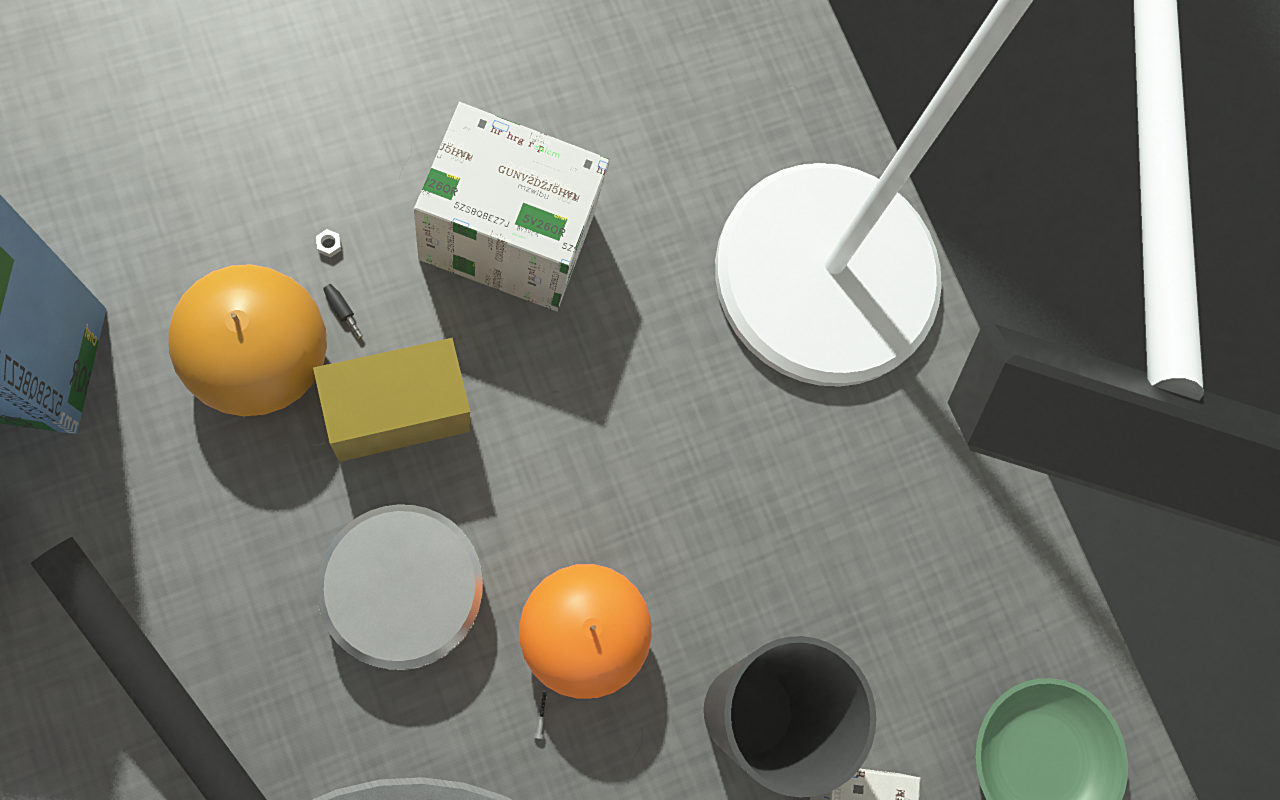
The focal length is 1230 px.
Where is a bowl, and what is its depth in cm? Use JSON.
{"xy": [1050, 745], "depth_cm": 69.9}
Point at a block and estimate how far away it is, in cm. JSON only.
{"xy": [393, 399], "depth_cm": 63.9}
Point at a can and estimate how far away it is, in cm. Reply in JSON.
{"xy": [399, 587], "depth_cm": 63.7}
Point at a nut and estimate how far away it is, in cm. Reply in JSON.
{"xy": [325, 236], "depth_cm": 70.4}
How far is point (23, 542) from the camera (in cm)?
64.8
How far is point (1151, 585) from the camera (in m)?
1.594
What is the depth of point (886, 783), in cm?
64.7
